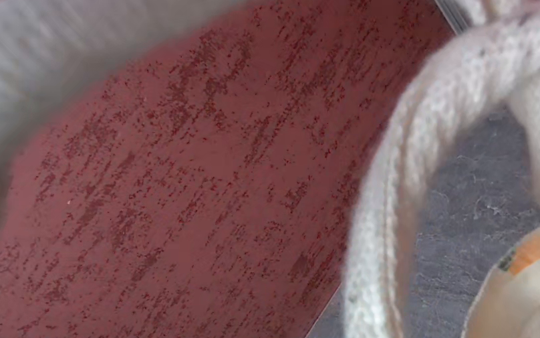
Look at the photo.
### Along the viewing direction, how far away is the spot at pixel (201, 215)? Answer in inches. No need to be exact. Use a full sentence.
Measured from the camera, the spot at pixel (201, 215) is 23 inches away.

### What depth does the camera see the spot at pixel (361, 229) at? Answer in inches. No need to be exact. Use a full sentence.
The spot at pixel (361, 229) is at a depth of 3 inches.

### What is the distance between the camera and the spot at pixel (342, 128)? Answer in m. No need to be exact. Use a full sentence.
Relative to the camera, the spot at pixel (342, 128) sits at a depth of 0.63 meters.

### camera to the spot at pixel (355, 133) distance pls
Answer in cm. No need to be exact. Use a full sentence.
From where the picture was taken, the spot at pixel (355, 133) is about 64 centimeters away.

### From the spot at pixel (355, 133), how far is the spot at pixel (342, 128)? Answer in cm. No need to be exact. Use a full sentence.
The Euclidean distance from the spot at pixel (355, 133) to the spot at pixel (342, 128) measures 2 centimeters.

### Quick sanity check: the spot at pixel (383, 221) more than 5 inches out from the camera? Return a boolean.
false

